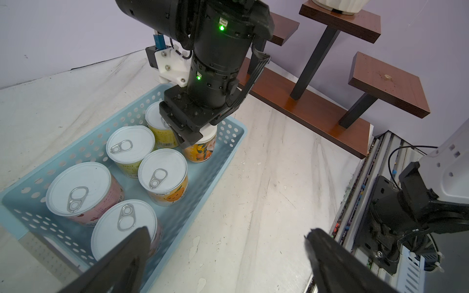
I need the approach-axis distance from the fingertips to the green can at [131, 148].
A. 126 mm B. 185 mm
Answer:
B
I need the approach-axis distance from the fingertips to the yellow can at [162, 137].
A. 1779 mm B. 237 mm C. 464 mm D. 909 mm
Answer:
B
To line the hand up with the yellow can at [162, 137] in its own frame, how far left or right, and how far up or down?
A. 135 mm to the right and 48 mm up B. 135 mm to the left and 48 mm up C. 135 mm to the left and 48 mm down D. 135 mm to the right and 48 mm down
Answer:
C
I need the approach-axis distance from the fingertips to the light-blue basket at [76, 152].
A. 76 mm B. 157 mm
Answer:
B
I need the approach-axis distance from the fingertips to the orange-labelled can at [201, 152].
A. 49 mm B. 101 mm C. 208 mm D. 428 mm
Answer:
C
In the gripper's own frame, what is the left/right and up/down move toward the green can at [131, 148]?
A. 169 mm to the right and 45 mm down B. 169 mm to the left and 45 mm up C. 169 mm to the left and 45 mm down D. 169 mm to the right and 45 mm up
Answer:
C
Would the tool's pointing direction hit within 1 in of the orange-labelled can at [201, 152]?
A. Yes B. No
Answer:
B
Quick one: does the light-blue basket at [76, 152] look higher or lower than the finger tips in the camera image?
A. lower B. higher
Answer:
B
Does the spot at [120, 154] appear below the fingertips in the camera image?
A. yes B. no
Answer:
B
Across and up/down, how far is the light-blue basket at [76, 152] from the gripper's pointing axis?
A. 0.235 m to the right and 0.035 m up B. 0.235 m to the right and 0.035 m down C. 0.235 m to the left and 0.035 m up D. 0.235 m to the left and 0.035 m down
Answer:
D
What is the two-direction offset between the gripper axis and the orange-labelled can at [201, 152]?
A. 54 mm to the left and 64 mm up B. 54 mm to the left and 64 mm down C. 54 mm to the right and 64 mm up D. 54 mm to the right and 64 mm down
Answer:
B
